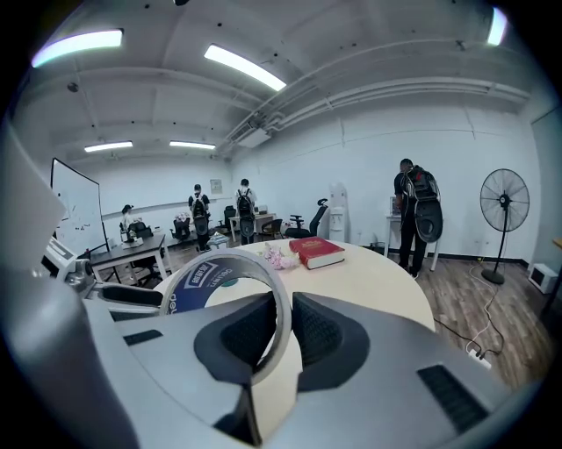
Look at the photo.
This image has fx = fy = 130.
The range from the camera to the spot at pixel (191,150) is 12.2 ft.
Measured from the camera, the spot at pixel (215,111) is 8.2 ft away.
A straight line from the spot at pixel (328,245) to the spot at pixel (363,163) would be 8.0 ft long.
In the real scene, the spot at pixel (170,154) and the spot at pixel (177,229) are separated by 8.5 ft, point to point.
